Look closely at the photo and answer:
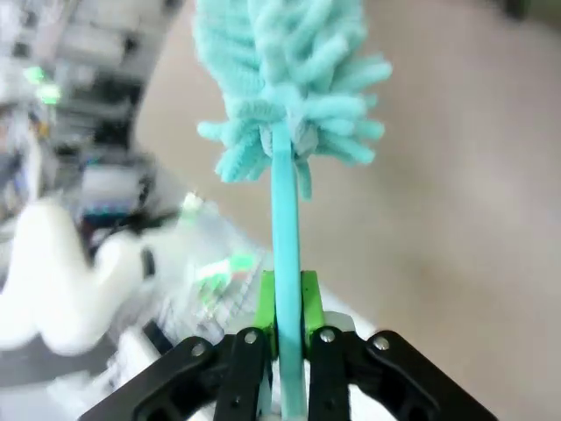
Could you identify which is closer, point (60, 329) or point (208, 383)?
point (208, 383)

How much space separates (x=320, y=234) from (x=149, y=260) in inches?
12.33

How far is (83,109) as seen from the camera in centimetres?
160.6

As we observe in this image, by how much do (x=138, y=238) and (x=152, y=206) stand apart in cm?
178.0

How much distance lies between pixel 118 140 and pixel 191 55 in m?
1.764

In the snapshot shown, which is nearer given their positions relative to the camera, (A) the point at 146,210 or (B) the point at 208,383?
(B) the point at 208,383

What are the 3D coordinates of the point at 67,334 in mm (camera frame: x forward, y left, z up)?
(362, 306, -169)

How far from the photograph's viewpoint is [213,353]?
9.5cm

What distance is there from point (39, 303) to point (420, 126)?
22.44 inches

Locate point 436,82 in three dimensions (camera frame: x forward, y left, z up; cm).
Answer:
(28.9, -16.6, 14.3)

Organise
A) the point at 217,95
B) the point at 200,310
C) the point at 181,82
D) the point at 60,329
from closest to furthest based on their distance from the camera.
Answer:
the point at 60,329 < the point at 217,95 < the point at 181,82 < the point at 200,310

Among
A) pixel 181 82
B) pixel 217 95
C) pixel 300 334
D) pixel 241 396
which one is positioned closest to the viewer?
pixel 241 396

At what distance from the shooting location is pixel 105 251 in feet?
1.589

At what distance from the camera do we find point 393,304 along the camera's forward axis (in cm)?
33.2

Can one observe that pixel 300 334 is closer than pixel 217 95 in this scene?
Yes

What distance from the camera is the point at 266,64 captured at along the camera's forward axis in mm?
108

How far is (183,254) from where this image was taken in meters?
0.584

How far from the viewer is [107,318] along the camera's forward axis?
0.428 m

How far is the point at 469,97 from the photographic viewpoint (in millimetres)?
269

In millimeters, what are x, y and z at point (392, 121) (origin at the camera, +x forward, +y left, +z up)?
(321, -122, 105)

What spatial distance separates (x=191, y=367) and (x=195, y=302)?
59.9cm

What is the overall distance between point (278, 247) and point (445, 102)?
275 millimetres

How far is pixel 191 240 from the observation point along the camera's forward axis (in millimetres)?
619
